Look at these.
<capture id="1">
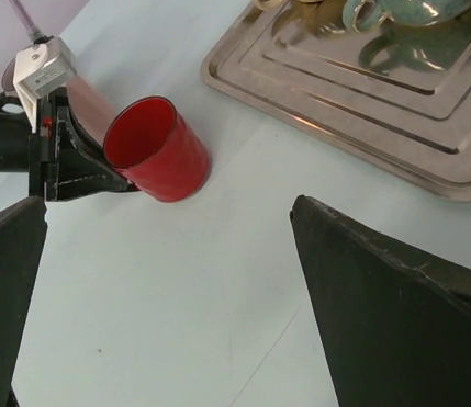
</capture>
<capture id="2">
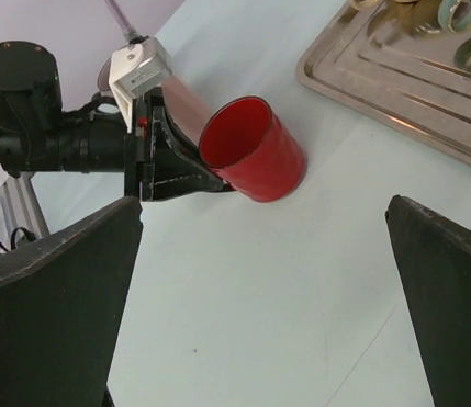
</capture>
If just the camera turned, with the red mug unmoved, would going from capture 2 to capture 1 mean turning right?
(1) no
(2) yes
(2) yes
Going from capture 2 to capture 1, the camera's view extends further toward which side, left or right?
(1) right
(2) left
(1) right
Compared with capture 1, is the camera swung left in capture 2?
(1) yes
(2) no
(1) yes
